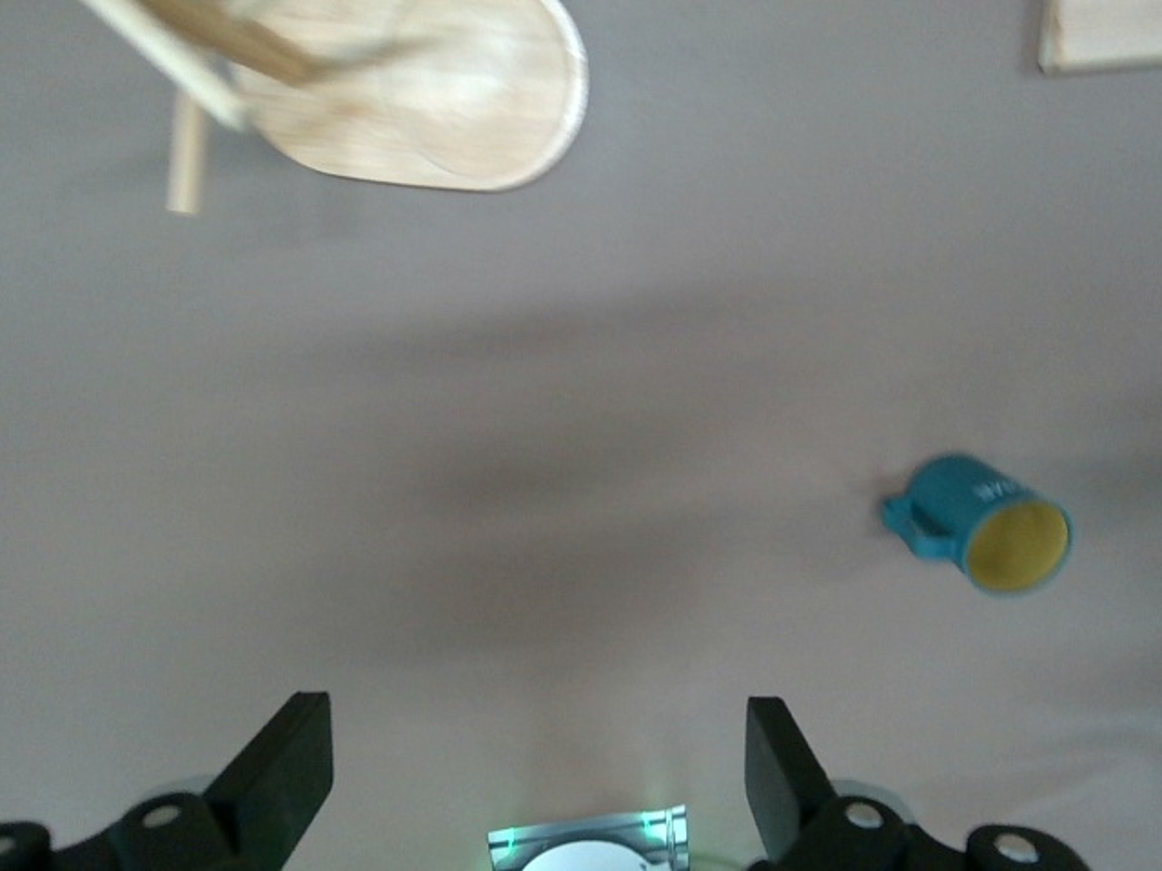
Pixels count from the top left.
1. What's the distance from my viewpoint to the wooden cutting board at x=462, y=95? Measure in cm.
45.1 centimeters.
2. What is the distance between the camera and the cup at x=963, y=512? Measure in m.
Roughly 0.510 meters.
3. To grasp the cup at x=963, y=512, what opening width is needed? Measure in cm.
Best guess: 7.6 centimeters.
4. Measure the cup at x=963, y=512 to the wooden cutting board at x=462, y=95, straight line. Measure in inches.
Estimated: 17.8 inches.
